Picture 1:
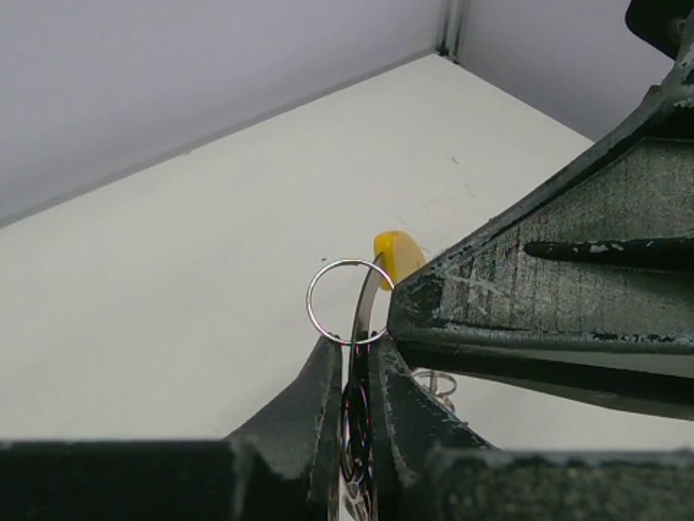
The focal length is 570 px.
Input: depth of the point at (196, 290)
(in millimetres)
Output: 522 millimetres
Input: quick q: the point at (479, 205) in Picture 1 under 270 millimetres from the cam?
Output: No
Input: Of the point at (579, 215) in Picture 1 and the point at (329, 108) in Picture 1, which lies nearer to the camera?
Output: The point at (579, 215) in Picture 1
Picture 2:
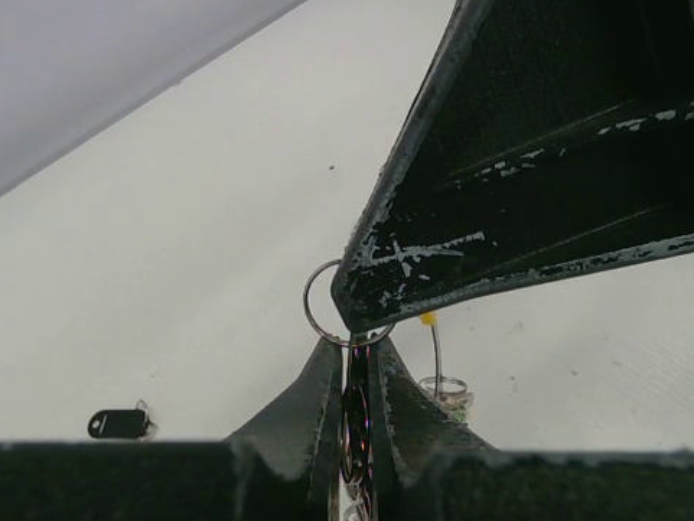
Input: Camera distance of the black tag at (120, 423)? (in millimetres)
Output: 409 millimetres
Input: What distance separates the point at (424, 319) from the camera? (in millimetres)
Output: 424 millimetres
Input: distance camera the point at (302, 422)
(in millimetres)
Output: 87 millimetres
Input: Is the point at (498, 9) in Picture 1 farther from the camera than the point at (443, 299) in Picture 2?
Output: Yes
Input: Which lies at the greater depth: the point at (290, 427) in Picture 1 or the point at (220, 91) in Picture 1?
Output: The point at (220, 91) in Picture 1
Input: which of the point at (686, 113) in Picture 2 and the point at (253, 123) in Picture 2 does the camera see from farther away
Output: The point at (253, 123) in Picture 2
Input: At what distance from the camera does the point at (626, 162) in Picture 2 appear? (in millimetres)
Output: 101 millimetres
